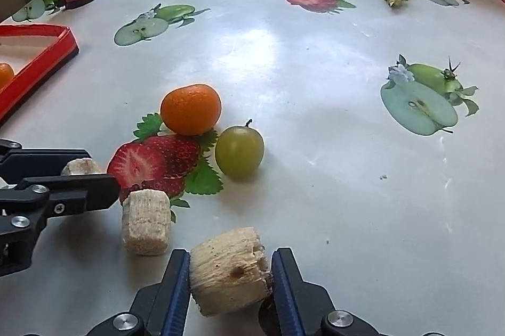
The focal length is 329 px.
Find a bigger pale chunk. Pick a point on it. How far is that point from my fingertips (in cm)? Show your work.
Where the fingertips would meet: pixel (232, 265), depth ~ 12.9 cm
Bigger pale chunk: pixel (229, 278), depth ~ 11.0 cm
Forward = object depth - fingertip depth = 11.0 - 12.9 = -1.9 cm
Right of the fingertips ~ -0.1 cm
Down from the fingertips ~ -0.1 cm
Total distance = sqrt(forward**2 + right**2 + down**2) = sqrt((-1.9)**2 + (-0.1)**2 + (-0.1)**2) = 1.9 cm
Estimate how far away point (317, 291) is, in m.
0.091
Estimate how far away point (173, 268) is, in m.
0.104
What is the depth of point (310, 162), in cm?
18.0
